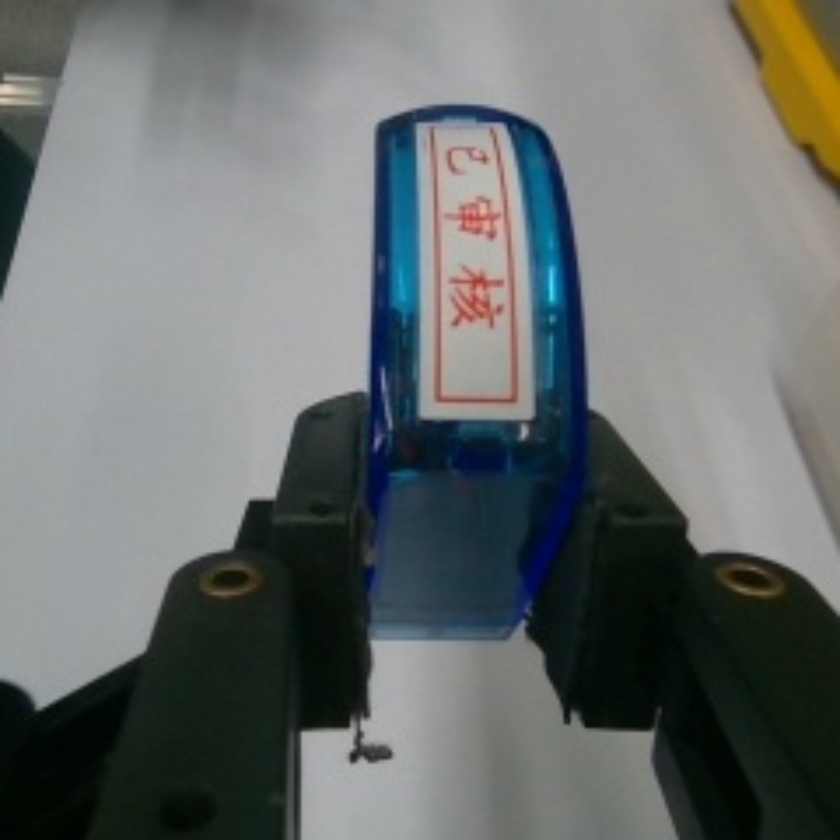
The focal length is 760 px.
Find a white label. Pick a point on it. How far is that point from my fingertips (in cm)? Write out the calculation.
Where the fingertips would meet: pixel (430, 463), depth ≈ 11.2 cm
White label: pixel (477, 376), depth ≈ 7.6 cm
Forward = object depth − fingertip depth = 7.6 − 11.2 = -3.6 cm
Right of the fingertips ≈ 0.2 cm
Down from the fingertips ≈ -1.1 cm
Straight-line distance = √(forward² + right² + down²) = √((-3.6)² + 0.2² + (-1.1)²) = 3.8 cm
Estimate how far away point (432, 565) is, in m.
0.087
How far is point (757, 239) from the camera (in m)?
0.316
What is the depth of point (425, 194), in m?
0.083
